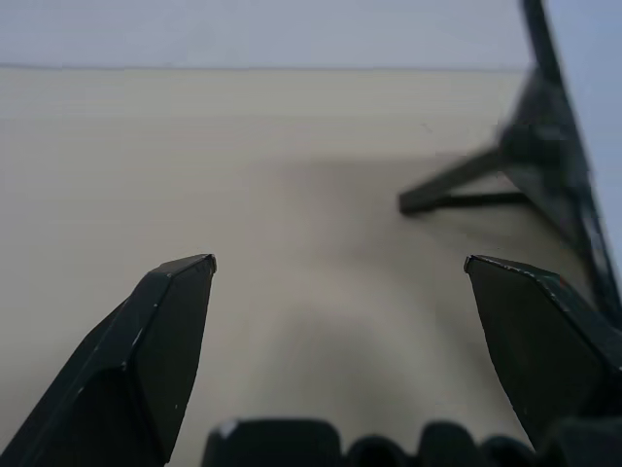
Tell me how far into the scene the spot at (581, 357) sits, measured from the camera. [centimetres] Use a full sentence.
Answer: The estimated depth of the spot at (581, 357) from the camera is 6.2 centimetres.
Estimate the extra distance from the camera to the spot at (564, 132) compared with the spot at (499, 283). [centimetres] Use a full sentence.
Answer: Seen from the camera, the spot at (564, 132) lies further off than the spot at (499, 283) by about 3.5 centimetres.
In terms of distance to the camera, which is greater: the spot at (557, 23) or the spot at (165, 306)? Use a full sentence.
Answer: Comparing the spot at (557, 23) with the spot at (165, 306), the object at greater depth is the spot at (557, 23).
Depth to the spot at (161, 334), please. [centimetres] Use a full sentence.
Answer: Along the camera's viewing axis, the spot at (161, 334) is 6.7 centimetres out.
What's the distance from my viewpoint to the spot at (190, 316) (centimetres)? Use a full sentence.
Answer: From the lens, the spot at (190, 316) is about 8.2 centimetres away.
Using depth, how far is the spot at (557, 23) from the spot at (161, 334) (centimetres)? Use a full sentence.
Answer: The real-world distance between the spot at (557, 23) and the spot at (161, 334) is approximately 15.6 centimetres.
